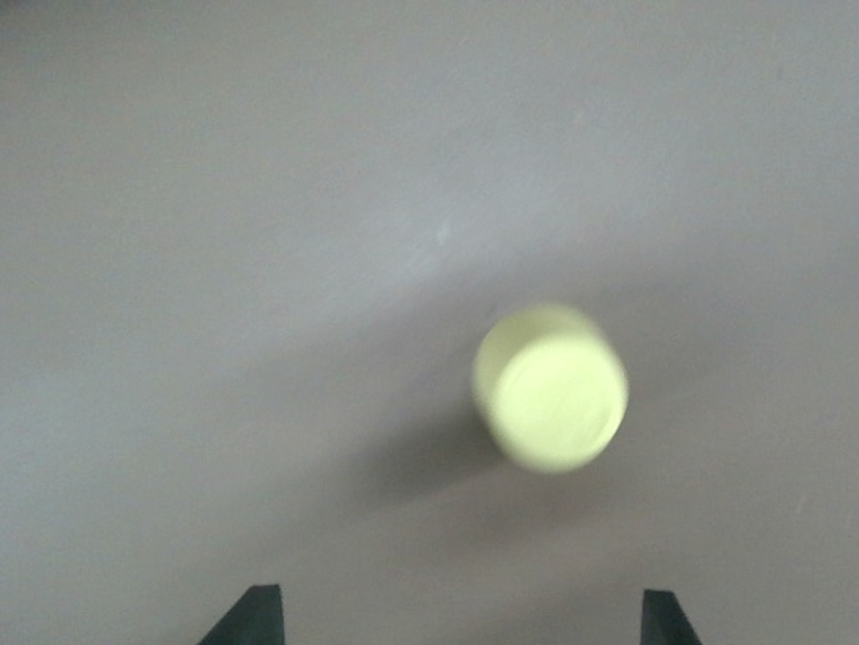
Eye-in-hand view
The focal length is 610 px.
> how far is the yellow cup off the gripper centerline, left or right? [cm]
2.8 to the right
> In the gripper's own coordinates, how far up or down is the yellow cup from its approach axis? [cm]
5.3 up
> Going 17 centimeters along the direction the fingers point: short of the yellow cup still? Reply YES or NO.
NO
